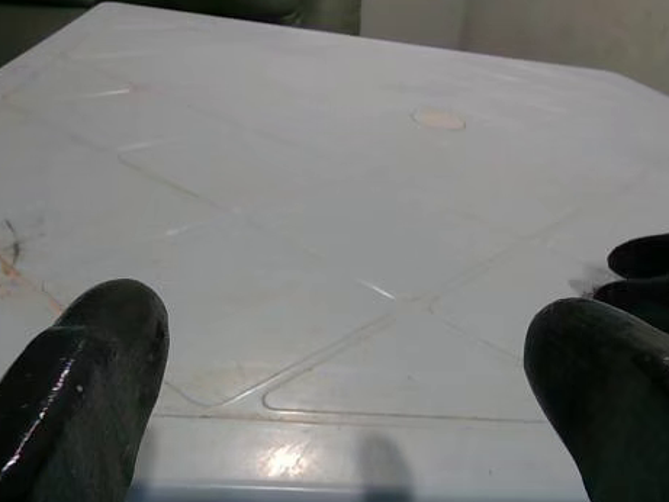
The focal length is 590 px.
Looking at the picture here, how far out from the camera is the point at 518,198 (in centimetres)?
41.1

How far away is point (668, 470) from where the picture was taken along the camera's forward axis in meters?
0.069

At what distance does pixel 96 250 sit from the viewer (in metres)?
0.282

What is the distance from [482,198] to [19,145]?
0.308 metres

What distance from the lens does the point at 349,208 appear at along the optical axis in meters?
0.359

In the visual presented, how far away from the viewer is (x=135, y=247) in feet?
0.949

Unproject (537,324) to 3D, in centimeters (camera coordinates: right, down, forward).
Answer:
(3.5, 1.3, 10.2)

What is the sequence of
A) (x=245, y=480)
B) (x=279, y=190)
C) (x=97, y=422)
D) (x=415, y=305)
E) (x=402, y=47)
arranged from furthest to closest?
(x=402, y=47) > (x=279, y=190) > (x=415, y=305) > (x=245, y=480) > (x=97, y=422)

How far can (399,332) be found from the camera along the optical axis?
0.856ft

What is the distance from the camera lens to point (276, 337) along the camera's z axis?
0.247 meters

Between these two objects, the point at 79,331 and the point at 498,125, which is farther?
the point at 498,125

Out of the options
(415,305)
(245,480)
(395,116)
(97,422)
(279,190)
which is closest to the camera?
(97,422)

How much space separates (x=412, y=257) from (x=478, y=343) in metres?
0.071

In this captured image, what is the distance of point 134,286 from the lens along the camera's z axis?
9.8 centimetres

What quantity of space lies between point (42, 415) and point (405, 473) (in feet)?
0.528

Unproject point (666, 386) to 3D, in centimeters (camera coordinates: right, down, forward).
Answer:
(4.0, 1.6, 7.1)

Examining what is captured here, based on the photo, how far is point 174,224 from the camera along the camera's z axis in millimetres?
314

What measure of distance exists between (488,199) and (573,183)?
0.096 metres

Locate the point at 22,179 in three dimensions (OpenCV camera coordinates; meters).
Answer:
(-0.182, -0.042, 0.334)

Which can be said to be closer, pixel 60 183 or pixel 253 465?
pixel 253 465

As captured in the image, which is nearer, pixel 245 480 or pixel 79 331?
pixel 79 331

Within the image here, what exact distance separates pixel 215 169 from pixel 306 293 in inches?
5.69

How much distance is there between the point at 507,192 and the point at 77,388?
0.388m
